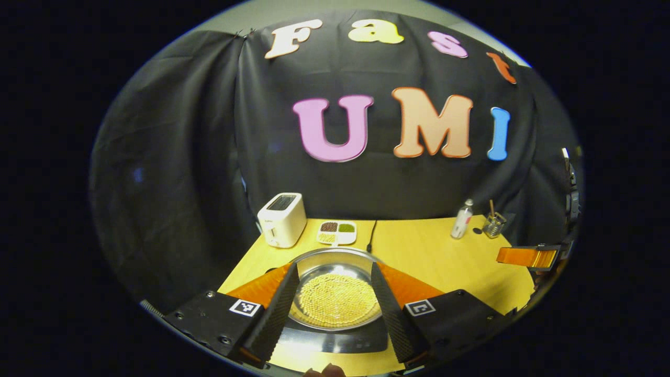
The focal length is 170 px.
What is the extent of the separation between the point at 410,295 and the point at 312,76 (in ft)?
2.388

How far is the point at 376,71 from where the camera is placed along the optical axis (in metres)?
0.441

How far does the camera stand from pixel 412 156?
563mm

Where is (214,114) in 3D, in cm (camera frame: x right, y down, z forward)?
(-54.0, -38.6, 53.0)

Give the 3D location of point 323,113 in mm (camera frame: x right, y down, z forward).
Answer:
(-43, -329, 565)

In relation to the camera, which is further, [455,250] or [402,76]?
[455,250]

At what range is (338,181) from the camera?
2.257 feet

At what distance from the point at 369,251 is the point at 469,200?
448mm

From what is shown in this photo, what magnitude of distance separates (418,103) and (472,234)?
2.155ft

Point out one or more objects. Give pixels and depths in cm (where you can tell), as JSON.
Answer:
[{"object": "steel pot", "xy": [335, 293]}, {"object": "divided snack dish", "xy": [337, 232], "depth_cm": 66.6}, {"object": "black induction cooktop", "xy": [335, 340]}, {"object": "white toaster", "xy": [282, 219], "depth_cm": 54.2}]

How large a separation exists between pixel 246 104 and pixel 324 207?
2.190 feet

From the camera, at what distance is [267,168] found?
0.728 metres

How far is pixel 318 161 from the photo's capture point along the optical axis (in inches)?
26.08

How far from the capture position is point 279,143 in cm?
66.2

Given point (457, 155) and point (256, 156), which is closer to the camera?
point (457, 155)

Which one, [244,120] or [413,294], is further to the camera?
[244,120]

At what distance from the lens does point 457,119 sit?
440 millimetres

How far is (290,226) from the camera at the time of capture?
1.890 feet
